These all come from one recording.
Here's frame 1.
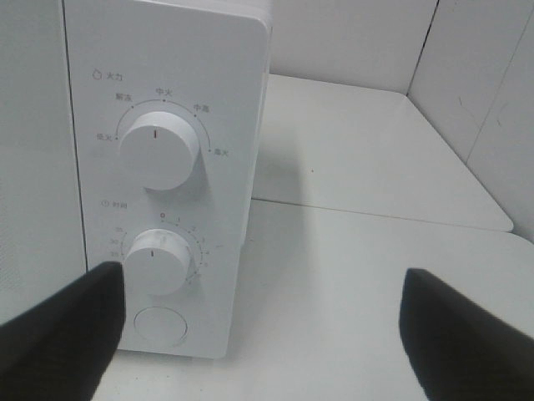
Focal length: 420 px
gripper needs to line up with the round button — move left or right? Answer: left
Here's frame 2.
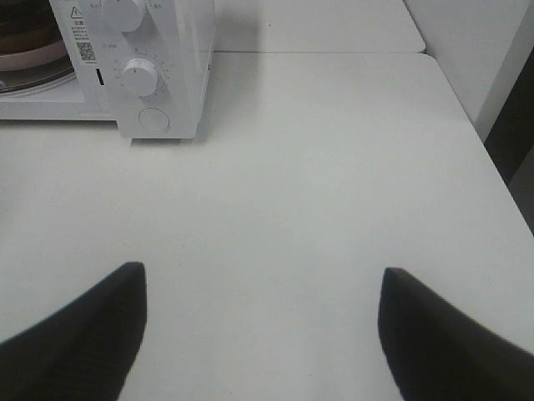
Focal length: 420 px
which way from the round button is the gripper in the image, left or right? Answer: right
